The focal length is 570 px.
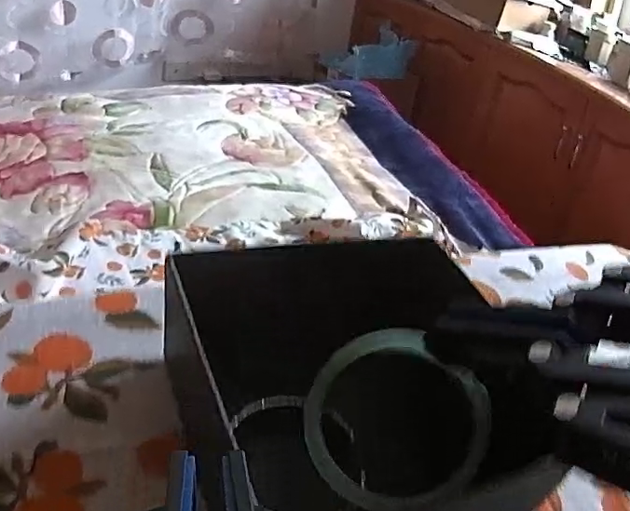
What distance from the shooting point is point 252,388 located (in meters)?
0.244

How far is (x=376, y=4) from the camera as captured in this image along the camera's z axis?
6.781ft

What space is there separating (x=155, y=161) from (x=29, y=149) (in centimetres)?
24.2

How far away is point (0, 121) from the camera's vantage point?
1.037 metres

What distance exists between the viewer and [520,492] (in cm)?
17.7

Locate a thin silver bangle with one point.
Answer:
(256,409)

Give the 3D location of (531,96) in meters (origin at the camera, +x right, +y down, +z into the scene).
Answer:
(0.637, -0.466, 1.539)

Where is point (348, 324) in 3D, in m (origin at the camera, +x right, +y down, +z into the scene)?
(0.016, 0.032, 0.271)

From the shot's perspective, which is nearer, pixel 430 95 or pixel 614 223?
pixel 614 223

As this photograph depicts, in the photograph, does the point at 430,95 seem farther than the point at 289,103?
Yes

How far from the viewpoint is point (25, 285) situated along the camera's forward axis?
1.964 ft

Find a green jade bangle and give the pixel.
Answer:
[397,420]

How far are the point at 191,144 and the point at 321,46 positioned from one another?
1.308 metres

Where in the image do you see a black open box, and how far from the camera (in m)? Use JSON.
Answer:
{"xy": [304, 289], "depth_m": 0.253}

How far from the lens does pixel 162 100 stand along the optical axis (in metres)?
1.223

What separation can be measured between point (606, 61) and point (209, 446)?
1.868 m

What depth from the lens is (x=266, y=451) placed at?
21.4 centimetres

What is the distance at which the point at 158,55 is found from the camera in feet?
6.432

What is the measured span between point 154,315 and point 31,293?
404 millimetres

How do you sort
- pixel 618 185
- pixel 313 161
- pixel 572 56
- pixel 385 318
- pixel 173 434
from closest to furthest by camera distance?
pixel 173 434, pixel 385 318, pixel 313 161, pixel 618 185, pixel 572 56
